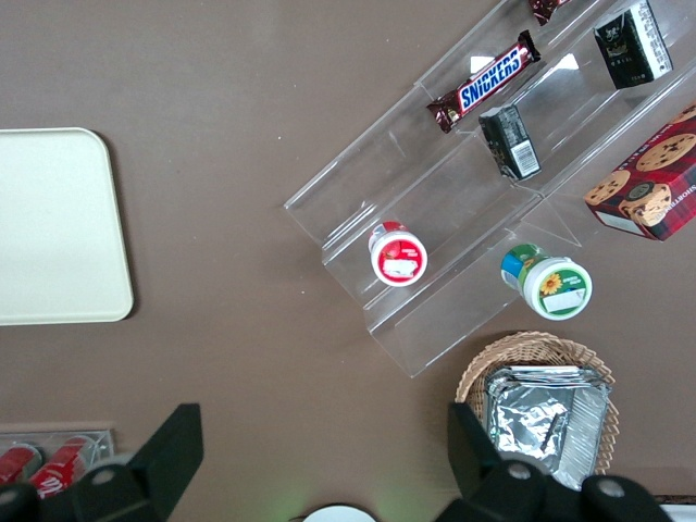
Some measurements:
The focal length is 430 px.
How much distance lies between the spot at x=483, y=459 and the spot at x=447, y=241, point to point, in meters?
0.495 m
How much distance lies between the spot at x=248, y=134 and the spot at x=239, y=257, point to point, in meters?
0.162 m
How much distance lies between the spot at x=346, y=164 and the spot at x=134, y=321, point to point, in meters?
0.367 m
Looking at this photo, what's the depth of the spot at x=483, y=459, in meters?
0.106 m
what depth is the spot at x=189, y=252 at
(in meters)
0.581 m
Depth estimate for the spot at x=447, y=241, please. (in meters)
0.587 m
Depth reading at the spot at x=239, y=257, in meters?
0.585 m
